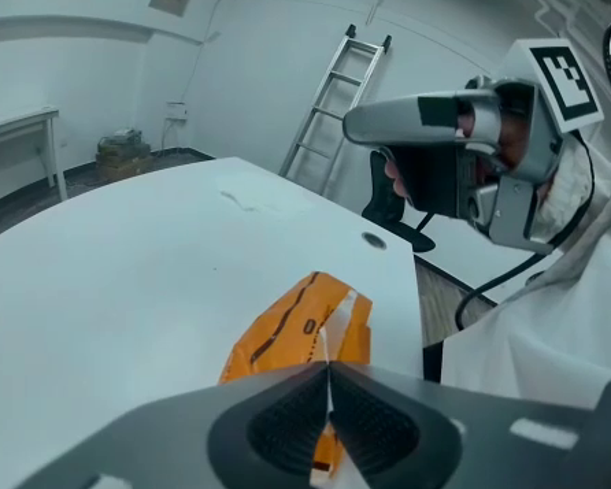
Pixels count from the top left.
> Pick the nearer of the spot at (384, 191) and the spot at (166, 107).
spot at (384, 191)
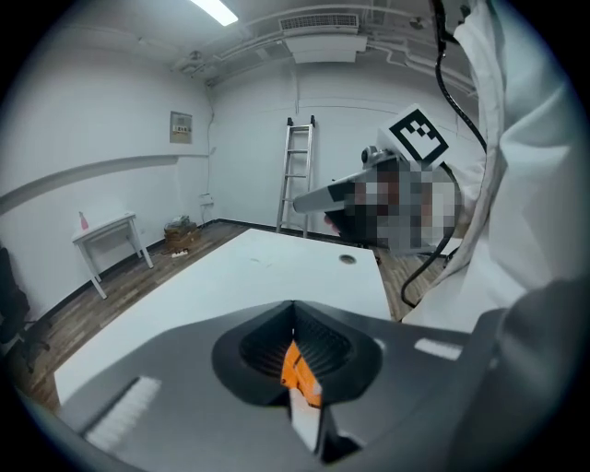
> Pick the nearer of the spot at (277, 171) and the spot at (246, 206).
spot at (277, 171)
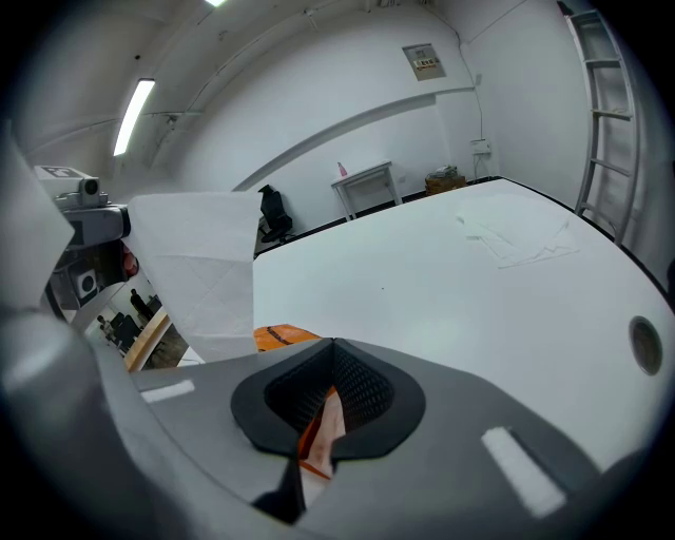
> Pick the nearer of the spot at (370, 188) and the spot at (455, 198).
spot at (455, 198)
